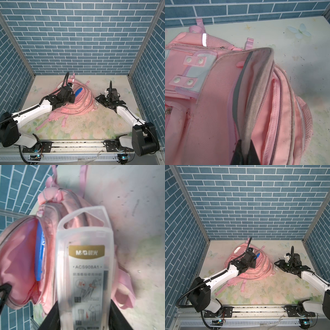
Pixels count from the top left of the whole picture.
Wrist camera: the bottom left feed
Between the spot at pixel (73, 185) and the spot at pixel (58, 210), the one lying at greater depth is the spot at pixel (73, 185).
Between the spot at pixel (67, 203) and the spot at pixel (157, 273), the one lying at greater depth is the spot at pixel (67, 203).
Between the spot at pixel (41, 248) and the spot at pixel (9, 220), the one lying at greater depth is the spot at pixel (9, 220).
